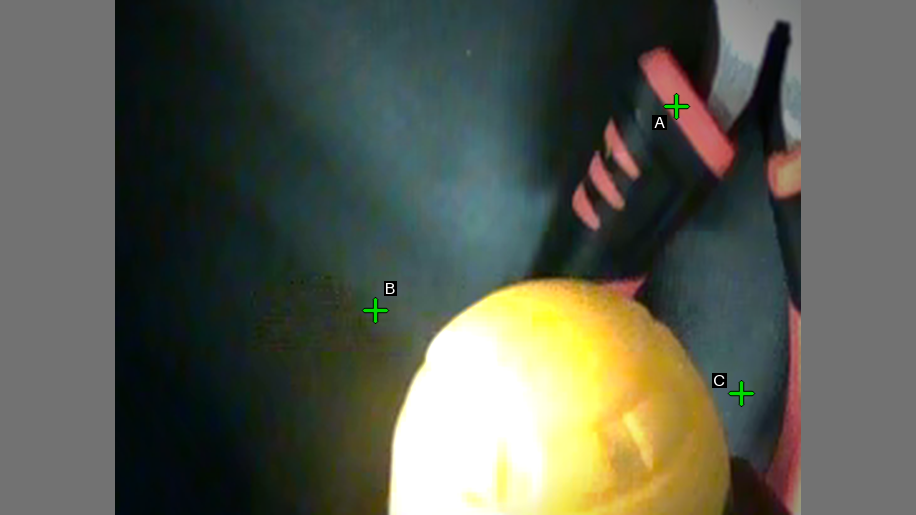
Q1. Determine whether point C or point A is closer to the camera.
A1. Point A.

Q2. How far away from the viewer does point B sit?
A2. About 139 millimeters.

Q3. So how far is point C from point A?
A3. About 52 millimeters.

